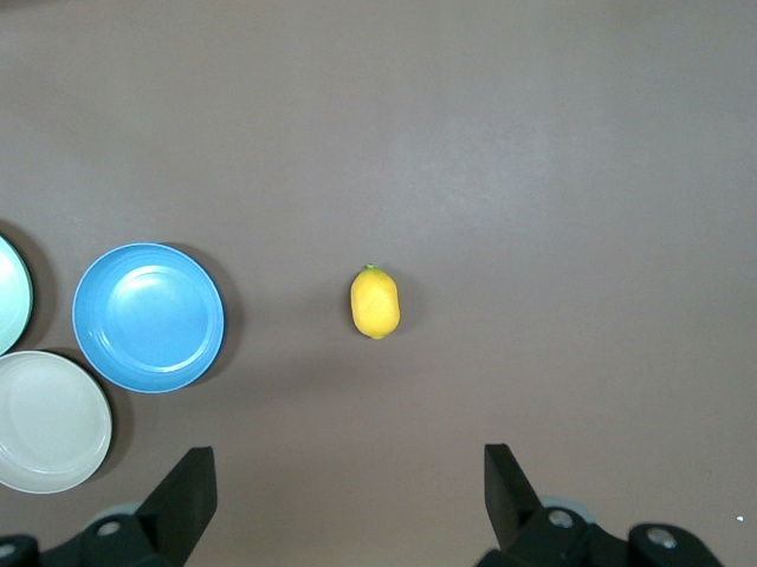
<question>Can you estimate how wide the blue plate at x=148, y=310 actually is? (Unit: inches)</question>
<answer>about 7.7 in</answer>
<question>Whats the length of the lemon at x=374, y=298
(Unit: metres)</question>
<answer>about 0.093 m</answer>
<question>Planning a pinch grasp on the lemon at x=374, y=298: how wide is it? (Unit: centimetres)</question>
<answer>about 5.8 cm</answer>
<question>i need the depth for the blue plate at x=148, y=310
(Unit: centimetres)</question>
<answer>about 61.5 cm</answer>
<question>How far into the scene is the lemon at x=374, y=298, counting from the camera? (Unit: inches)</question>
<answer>about 21.8 in</answer>
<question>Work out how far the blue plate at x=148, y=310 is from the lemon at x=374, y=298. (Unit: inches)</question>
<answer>about 12.3 in</answer>
